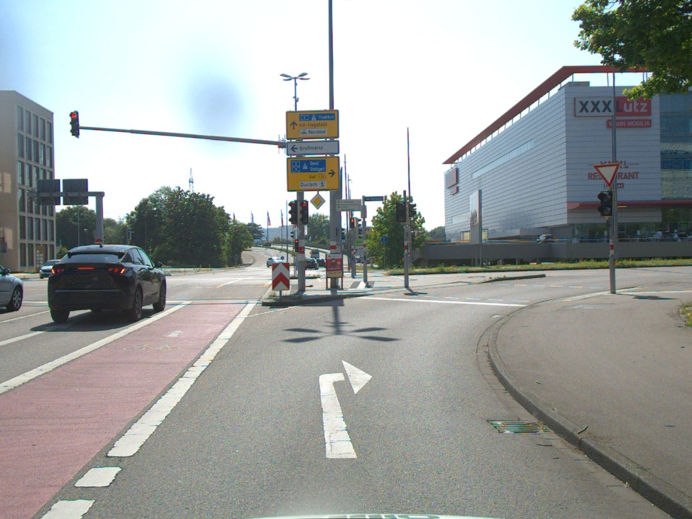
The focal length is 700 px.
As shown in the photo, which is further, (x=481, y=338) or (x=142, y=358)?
(x=481, y=338)

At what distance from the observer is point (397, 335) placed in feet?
43.3

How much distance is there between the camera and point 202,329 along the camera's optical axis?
47.0ft

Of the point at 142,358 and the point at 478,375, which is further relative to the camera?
the point at 142,358

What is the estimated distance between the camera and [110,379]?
8758mm

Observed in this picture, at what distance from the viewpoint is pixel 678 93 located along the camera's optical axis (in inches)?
687

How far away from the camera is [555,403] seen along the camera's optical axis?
22.7 feet

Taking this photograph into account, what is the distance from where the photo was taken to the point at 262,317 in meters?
16.6

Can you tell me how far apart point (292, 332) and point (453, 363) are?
4.62m

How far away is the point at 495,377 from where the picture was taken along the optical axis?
29.2 ft

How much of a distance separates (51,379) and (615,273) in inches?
1085

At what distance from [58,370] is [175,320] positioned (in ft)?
22.8

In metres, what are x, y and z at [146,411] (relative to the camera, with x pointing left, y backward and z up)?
(2.03, -7.12, -1.47)

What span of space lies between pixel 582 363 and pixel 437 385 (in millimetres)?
2011

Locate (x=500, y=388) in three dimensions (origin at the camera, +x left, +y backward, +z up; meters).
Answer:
(-1.82, -8.23, -1.45)

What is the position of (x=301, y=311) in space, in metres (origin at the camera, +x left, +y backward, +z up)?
(1.17, -18.33, -1.29)

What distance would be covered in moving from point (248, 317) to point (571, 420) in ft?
36.5

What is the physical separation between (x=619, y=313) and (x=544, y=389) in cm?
875

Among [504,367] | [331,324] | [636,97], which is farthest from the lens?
[636,97]

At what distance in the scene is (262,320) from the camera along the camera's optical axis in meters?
16.0

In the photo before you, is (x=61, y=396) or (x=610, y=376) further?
(x=610, y=376)

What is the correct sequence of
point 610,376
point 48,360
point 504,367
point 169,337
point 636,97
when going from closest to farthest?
point 610,376
point 504,367
point 48,360
point 169,337
point 636,97

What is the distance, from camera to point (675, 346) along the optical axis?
10.0 metres
